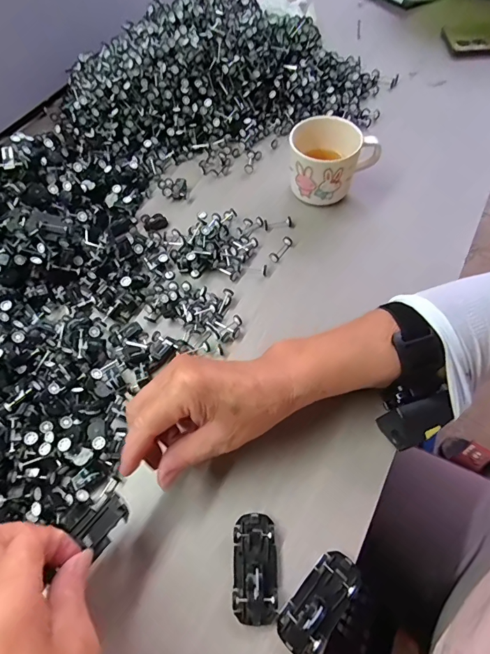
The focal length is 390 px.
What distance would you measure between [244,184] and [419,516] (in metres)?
0.461

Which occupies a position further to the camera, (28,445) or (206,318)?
(206,318)

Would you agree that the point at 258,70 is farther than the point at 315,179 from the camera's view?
Yes

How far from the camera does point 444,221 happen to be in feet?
1.383

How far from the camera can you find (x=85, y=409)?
321 mm

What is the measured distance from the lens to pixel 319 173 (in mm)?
403

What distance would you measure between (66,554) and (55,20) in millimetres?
1223

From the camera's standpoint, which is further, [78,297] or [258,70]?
[258,70]

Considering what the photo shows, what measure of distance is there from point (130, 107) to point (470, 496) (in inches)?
24.49

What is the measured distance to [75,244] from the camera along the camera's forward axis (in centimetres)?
39.1

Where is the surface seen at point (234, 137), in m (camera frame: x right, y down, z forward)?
(-0.013, -0.241, 0.501)

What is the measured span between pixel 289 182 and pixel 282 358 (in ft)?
0.824

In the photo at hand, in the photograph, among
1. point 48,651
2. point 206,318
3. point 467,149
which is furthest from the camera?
point 467,149

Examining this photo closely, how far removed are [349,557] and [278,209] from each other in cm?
34.0

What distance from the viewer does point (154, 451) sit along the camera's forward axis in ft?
0.945

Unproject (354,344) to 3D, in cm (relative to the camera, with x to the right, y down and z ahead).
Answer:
(7.9, 1.3, 28.7)

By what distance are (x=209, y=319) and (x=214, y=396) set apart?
0.424 feet

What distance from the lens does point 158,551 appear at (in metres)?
0.286

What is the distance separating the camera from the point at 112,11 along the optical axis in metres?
0.950

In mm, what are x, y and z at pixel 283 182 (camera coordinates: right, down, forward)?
(44, -169, 461)

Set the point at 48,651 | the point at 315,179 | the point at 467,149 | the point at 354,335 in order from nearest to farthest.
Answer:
the point at 48,651 → the point at 354,335 → the point at 315,179 → the point at 467,149

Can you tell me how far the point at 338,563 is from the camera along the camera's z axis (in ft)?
0.893

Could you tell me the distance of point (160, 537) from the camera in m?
0.290
